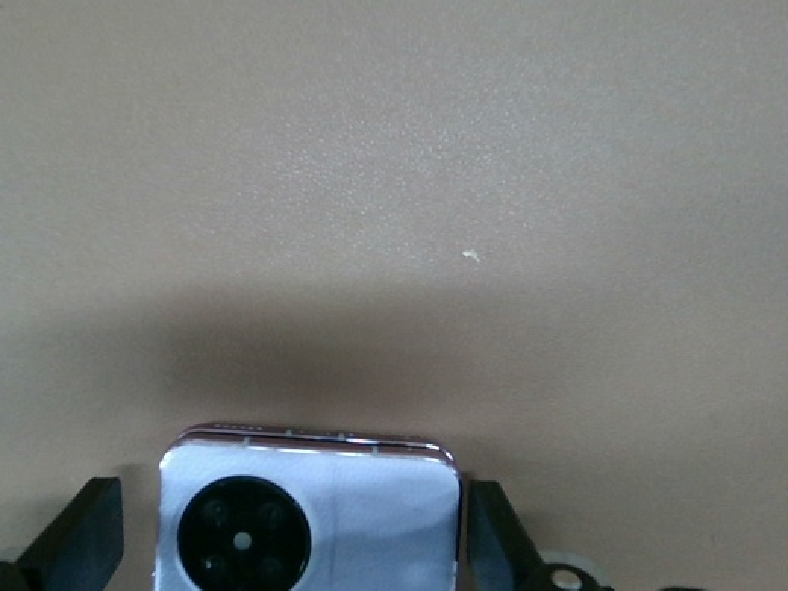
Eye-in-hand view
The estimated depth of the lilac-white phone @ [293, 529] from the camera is 140 millimeters.
